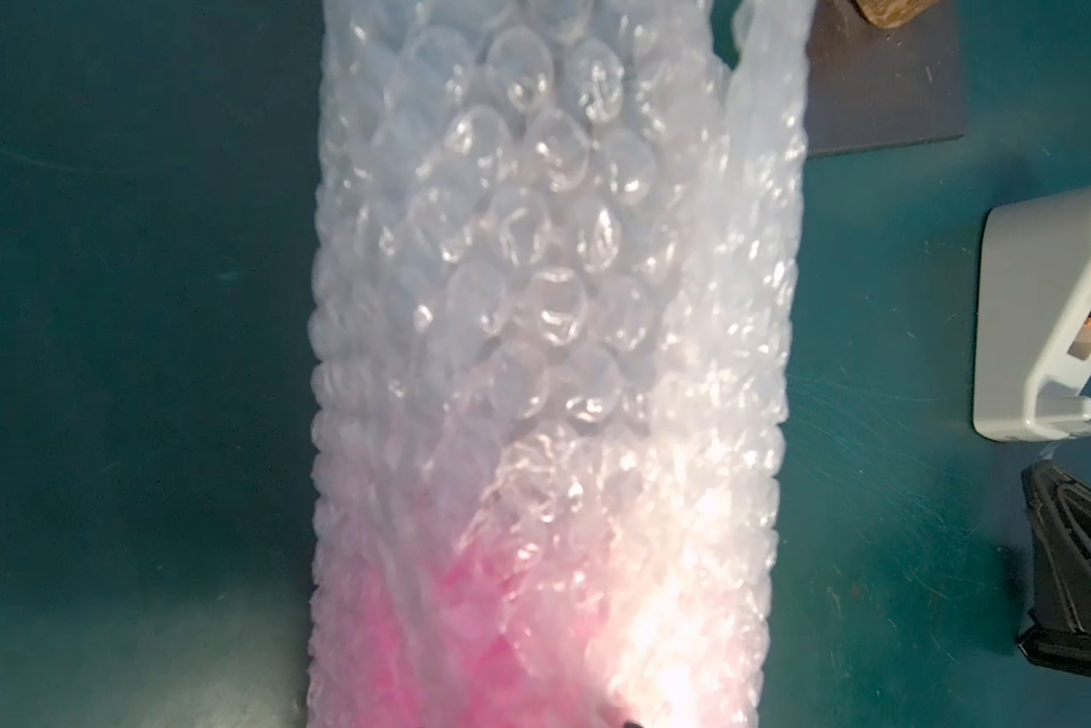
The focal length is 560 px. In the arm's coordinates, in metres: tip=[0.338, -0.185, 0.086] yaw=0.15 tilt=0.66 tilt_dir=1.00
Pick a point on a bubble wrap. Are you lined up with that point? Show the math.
Bubble wrap: at (564, 605)
Spot straight below the gripper: (529, 705)
Error right in the picture ≈ 0.002 m
Error up in the picture ≈ 0.018 m
Picture right, in the arm's axes = (cos(yaw), sin(yaw)) = (cos(0.15), sin(0.15)) = (0.989, 0.149)
Picture up, in the arm's axes = (-sin(yaw), cos(yaw)) = (-0.149, 0.989)
Move = error right × picture right + error up × picture up = 0.002 × (0.989, 0.149) + 0.018 × (-0.149, 0.989) = (-0.001, 0.018) m
Goal = tip + move = (0.338, -0.185) + (-0.001, 0.018) = (0.337, -0.167) m
Length of the move = √((-0.001)² + 0.018²) = 0.018 m
Lined up (within 0.02 m)? 0.018 < 0.02, so yes
